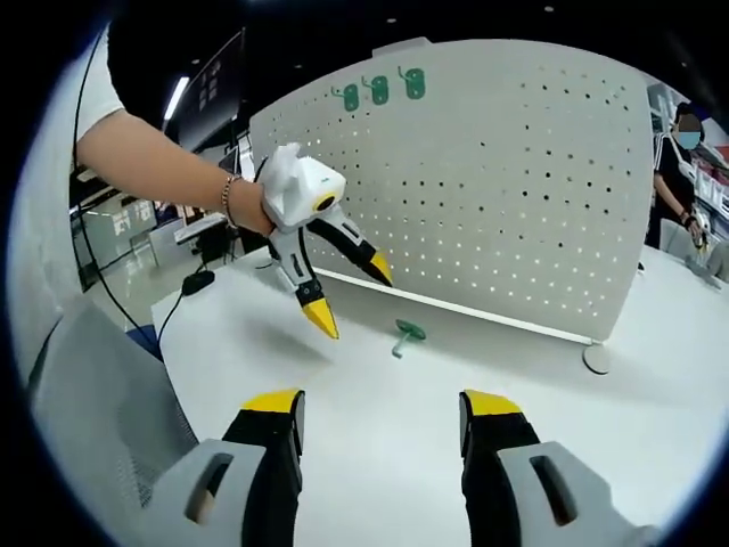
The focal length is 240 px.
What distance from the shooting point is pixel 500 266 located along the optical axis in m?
0.276

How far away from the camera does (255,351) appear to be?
291mm

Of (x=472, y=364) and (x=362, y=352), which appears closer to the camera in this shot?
(x=472, y=364)

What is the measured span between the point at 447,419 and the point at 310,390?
0.474 feet

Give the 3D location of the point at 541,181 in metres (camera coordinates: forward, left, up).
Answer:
(0.203, -0.178, 0.108)

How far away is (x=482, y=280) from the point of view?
0.300 m

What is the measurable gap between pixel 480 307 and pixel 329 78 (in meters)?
0.420

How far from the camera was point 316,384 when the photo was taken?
242 millimetres

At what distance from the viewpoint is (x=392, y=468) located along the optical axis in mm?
154

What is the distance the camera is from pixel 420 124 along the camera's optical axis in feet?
0.819

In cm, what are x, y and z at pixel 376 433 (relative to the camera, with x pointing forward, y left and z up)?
(18.7, 0.1, -13.9)

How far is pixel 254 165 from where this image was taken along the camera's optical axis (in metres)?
0.476

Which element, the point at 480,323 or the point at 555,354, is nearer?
the point at 555,354

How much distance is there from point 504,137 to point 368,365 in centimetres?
30.1

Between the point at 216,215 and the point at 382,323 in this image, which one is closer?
the point at 382,323

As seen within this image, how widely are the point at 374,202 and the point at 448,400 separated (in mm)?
278

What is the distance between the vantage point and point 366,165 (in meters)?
0.320
